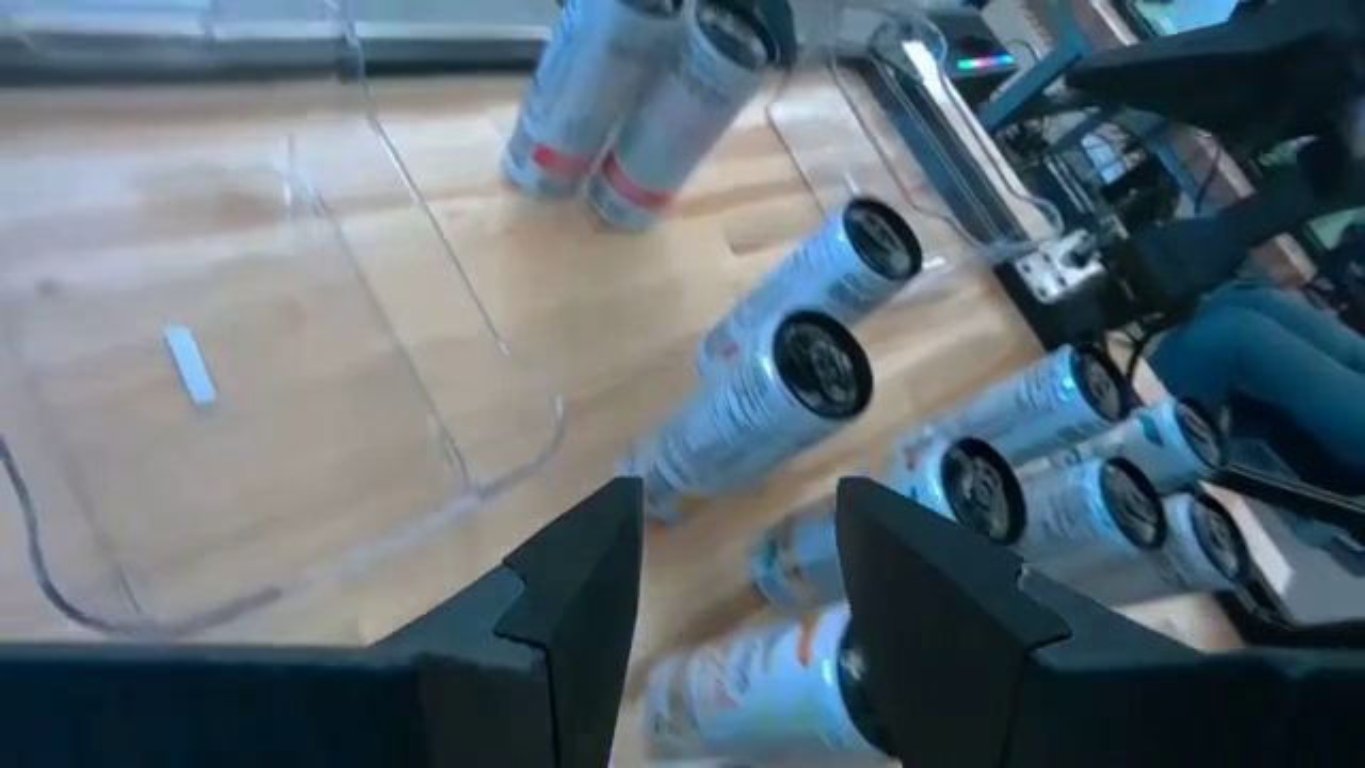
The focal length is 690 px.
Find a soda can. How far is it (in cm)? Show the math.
Pixel: (619, 35)
Opposite edges: (539, 66), (630, 108)
Size in the image = √((630 - 539)² + (108 - 66)²) = 100 px
True size ≈ 5.5 cm
Depth = focal length · true size / size in the image = 690 · 5.5 / 100 = 38.0 cm
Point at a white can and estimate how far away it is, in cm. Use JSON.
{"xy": [756, 700], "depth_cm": 27.0}
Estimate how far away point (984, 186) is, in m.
0.761
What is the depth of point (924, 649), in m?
0.077
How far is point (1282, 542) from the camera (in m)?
0.730
